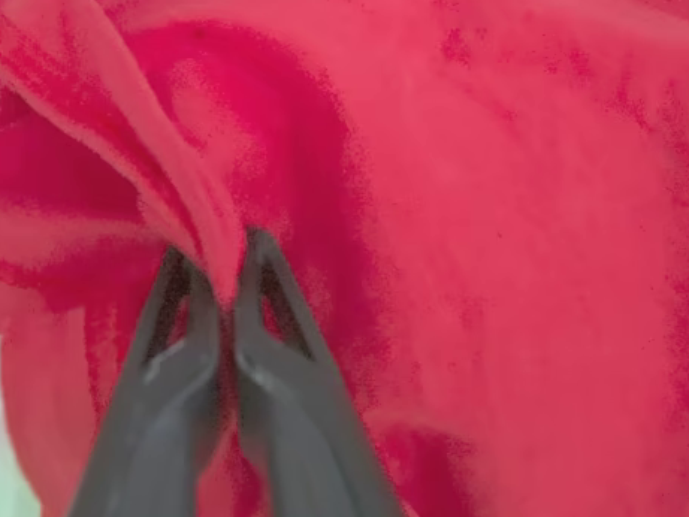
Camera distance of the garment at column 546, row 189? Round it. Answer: 16 cm
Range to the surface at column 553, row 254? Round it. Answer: 16 cm
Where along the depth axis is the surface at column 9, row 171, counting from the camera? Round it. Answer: 15 cm
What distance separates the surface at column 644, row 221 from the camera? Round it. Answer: 17 cm
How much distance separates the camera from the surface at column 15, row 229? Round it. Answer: 14 cm
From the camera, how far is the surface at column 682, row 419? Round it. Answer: 17 cm
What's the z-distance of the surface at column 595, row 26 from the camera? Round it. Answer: 16 cm
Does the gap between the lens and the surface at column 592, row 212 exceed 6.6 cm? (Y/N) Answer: Y
